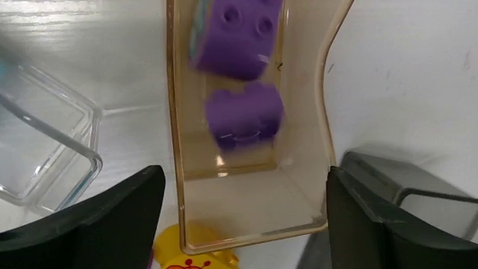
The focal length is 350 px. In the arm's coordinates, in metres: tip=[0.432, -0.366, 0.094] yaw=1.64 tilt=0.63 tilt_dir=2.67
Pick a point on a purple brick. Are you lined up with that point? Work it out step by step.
Purple brick: pixel (235, 24)
Going straight down, the gripper lands at: (199, 125)
Gap right in the image ≈ 0.008 m
Gap up in the image ≈ 0.060 m
Image right, in the arm's axes = (cos(yaw), sin(yaw)) = (cos(1.64), sin(1.64)) = (-0.069, 0.998)
Image up, in the arm's axes = (-sin(yaw), cos(yaw)) = (-0.998, -0.069)
Move = gap right * image right + gap up * image up = 0.008 * (-0.069, 0.998) + 0.060 * (-0.998, -0.069) = (-0.060, 0.004) m
Target = tip + move = (0.432, -0.366) + (-0.060, 0.004) = (0.372, -0.362) m
Distance to move = sqrt((-0.060)^2 + 0.004^2) = 0.060 m
Lined up (within 0.02 m)? 0.060 >= 0.02, so no
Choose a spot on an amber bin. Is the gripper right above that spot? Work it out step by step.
Amber bin: pixel (273, 195)
Going straight down, the gripper lands at: (199, 125)
Gap right in the image ≈ 0.039 m
Gap up in the image ≈ -0.044 m
Image right, in the arm's axes = (cos(yaw), sin(yaw)) = (cos(1.64), sin(1.64)) = (-0.069, 0.998)
Image up, in the arm's axes = (-sin(yaw), cos(yaw)) = (-0.998, -0.069)
Move = gap right * image right + gap up * image up = 0.039 * (-0.069, 0.998) + (-0.044) * (-0.998, -0.069) = (0.041, 0.042) m
Target = tip + move = (0.432, -0.366) + (0.041, 0.042) = (0.473, -0.324) m
Distance to move = sqrt(0.041^2 + 0.042^2) = 0.059 m
Lined up (within 0.02 m)? 0.059 >= 0.02, so no
